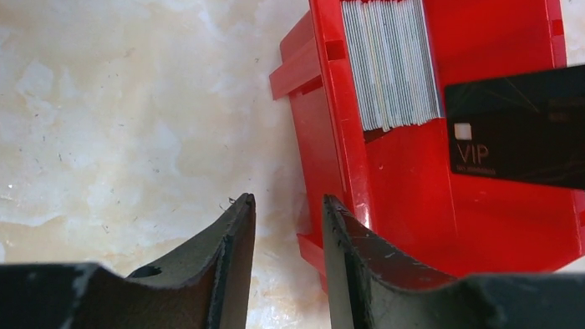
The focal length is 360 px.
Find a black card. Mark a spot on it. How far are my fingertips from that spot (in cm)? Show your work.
Where the fingertips would meet: pixel (287, 203), depth ≈ 14.9 cm
Black card: pixel (526, 118), depth ≈ 16.7 cm
Forward = object depth - fingertip depth = 16.7 - 14.9 = 1.8 cm
Right of the fingertips ≈ 11.1 cm
Down from the fingertips ≈ -3.7 cm
Straight-line distance = √(forward² + right² + down²) = √(1.8² + 11.1² + (-3.7)²) = 11.8 cm
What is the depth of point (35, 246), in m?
0.169
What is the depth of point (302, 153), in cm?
20.3
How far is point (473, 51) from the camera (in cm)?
19.7
